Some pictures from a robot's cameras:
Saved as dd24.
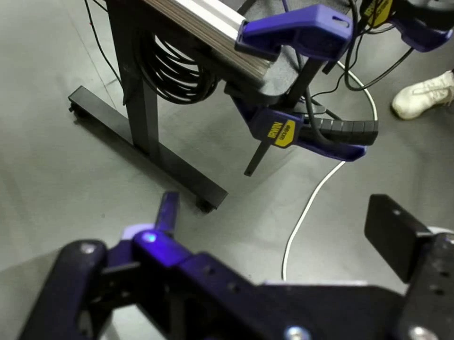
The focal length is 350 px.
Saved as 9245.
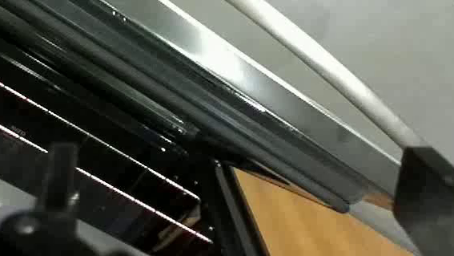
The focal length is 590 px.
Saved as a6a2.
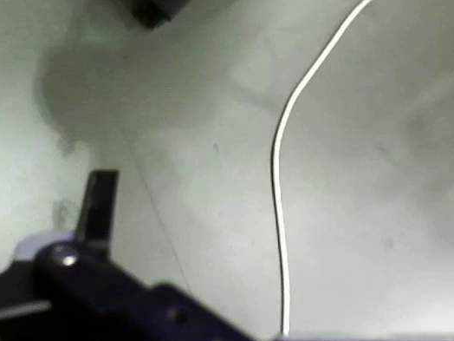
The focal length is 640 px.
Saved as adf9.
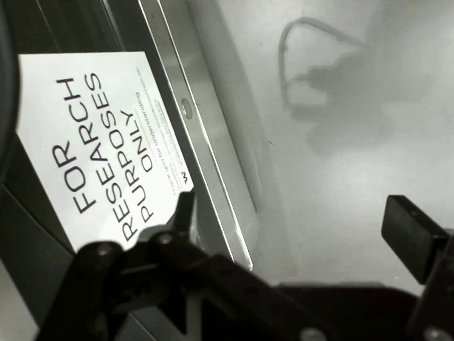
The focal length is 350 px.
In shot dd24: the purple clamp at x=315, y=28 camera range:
9.6 in
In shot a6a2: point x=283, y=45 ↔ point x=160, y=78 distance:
9.1 in
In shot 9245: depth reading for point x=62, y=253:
4.0 in
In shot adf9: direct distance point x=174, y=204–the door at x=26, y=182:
9.0 in
